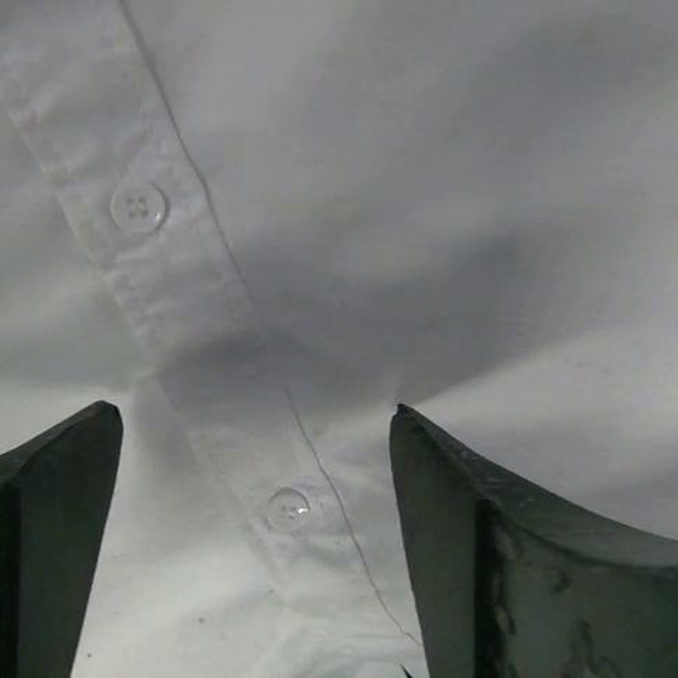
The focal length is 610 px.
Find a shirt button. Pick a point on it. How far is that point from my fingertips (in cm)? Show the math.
Where the fingertips would meet: pixel (253, 414), depth ≈ 14.9 cm
Shirt button: pixel (136, 205), depth ≈ 13.0 cm
Forward = object depth - fingertip depth = 13.0 - 14.9 = -1.9 cm
Right of the fingertips ≈ -2.4 cm
Down from the fingertips ≈ -4.7 cm
Distance = √(forward² + right² + down²) = √((-1.9)² + (-2.4)² + (-4.7)²) = 5.6 cm
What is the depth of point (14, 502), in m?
0.089
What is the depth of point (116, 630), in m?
0.198
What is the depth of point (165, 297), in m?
0.141
